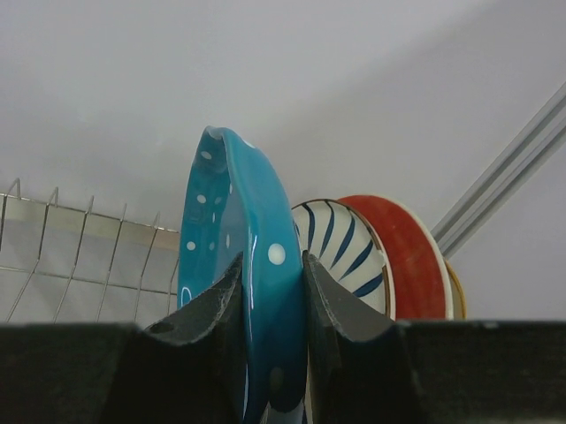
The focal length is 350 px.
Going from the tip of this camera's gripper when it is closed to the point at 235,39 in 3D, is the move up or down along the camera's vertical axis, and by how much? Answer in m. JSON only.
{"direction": "up", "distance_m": 0.160}

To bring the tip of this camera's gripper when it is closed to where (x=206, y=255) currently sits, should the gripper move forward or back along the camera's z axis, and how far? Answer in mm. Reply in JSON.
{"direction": "forward", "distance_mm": 87}

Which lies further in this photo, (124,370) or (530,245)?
(530,245)

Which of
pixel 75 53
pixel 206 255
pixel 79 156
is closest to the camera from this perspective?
pixel 206 255

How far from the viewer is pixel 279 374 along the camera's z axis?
10.0 centimetres

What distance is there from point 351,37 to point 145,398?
0.312 meters

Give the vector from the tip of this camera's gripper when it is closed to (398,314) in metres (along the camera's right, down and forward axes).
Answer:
(0.082, 0.049, 0.087)

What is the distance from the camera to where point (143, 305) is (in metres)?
0.403

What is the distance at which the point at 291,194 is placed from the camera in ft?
1.241

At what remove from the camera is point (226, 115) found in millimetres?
311

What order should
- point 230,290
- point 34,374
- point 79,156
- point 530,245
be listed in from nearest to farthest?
1. point 34,374
2. point 230,290
3. point 79,156
4. point 530,245

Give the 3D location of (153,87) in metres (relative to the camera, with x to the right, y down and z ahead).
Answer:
(-0.106, -0.104, 0.285)

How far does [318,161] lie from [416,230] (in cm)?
13.6

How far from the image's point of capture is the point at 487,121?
368 mm

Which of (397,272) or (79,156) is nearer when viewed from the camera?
(397,272)

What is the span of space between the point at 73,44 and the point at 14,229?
0.192 metres

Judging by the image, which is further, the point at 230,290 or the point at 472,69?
the point at 472,69

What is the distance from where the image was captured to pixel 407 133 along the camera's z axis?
35.7cm

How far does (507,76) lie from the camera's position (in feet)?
1.116

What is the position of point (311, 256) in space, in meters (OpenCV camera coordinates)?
(0.012, 0.017, 0.138)

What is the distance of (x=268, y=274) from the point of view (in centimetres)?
11.0

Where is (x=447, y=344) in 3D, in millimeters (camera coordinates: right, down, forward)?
(16, 13, 33)

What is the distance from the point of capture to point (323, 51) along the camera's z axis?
0.293m

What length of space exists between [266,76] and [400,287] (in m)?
0.203

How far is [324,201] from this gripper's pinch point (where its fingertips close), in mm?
172

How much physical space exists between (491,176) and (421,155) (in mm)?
100

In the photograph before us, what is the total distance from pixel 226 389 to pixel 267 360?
26 millimetres
